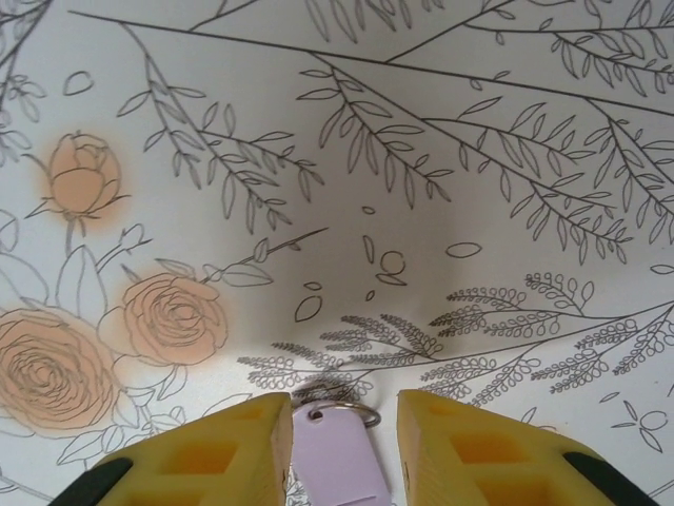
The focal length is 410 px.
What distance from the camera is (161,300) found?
10.2cm

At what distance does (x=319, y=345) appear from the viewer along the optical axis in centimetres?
10.5

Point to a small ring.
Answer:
(356, 406)

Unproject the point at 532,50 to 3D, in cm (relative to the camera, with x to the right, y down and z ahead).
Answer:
(3.9, -4.1, 8.2)

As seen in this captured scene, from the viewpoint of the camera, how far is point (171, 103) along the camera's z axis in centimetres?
8.7

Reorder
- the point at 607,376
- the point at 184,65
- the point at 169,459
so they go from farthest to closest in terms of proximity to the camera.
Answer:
the point at 607,376
the point at 184,65
the point at 169,459

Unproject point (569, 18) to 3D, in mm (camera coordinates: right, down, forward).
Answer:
(45, -46, 80)

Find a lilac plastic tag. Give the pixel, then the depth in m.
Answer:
[339, 464], 0.115 m

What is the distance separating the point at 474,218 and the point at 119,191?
0.081 m

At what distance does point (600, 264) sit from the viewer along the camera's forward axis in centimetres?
9.6

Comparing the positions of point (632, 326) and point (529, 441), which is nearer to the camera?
point (529, 441)

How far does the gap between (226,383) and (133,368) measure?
2.5 centimetres

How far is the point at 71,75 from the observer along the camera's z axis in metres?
0.086

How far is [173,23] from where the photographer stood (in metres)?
0.082

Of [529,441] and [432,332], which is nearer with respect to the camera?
[529,441]

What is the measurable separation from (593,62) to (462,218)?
0.040m

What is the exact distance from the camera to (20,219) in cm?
9.6

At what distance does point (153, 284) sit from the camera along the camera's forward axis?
0.101 metres

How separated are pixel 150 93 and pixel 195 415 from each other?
83mm
